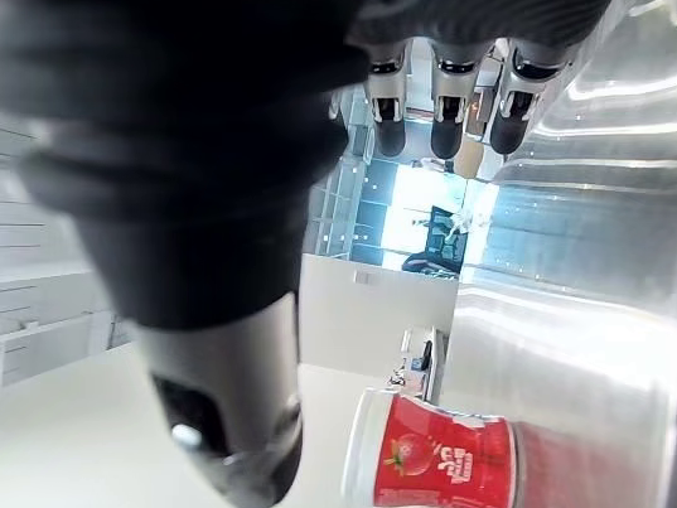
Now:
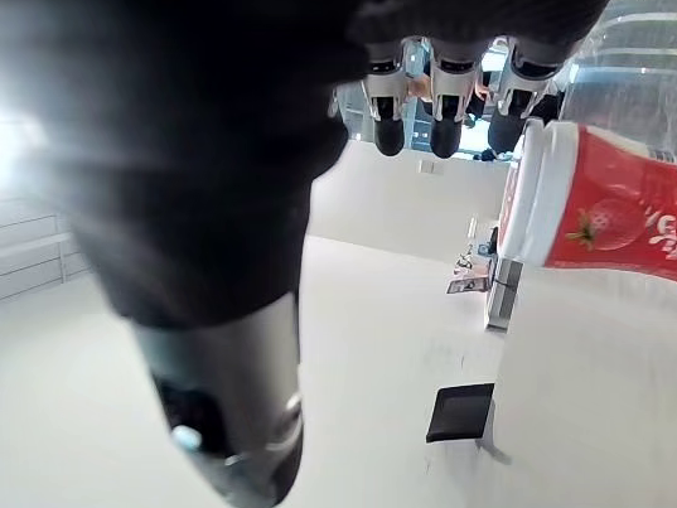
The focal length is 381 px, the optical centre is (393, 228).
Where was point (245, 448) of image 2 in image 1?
on the gripper
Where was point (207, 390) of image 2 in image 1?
on the gripper
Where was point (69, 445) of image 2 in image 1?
out of view
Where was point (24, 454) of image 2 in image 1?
out of view
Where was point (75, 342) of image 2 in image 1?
out of view
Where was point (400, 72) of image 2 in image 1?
on the gripper
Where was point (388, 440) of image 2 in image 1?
out of view
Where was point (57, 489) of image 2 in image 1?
out of view
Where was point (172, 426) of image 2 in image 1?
on the gripper
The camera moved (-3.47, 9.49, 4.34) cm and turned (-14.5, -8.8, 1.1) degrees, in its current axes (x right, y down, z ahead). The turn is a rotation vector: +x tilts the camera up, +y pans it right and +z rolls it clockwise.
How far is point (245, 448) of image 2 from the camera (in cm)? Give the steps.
In image 1: it moves with the camera, so can't triangulate
Depth ≈ 7.2 cm
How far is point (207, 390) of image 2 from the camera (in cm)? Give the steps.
In image 1: it moves with the camera, so can't triangulate
Depth ≈ 6.6 cm
